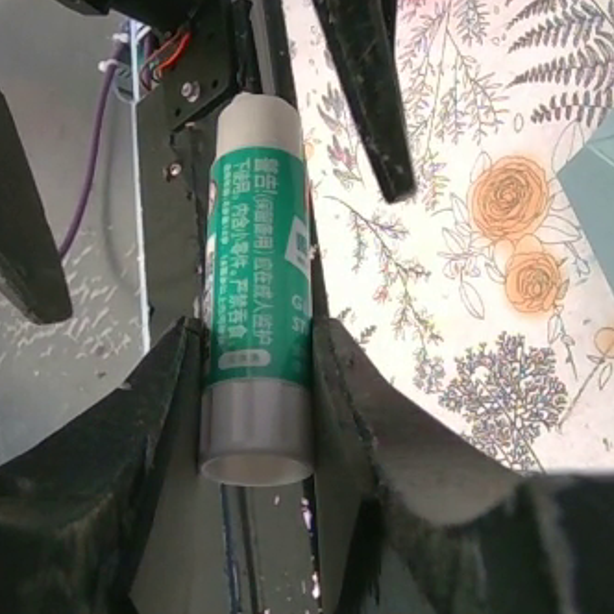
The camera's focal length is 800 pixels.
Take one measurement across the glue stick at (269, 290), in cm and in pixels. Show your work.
Real span ≈ 1.8 cm
Edges: (206, 290), (309, 290)
Apparent span = 309 − 206 = 103 px
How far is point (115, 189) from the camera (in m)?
0.611
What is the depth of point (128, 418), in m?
0.095
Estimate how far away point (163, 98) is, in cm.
58.2
